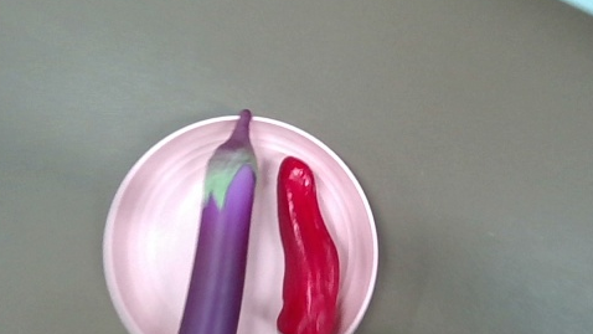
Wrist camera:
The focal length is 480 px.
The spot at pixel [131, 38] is 0cm above the table.
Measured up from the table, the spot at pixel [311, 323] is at 4cm.
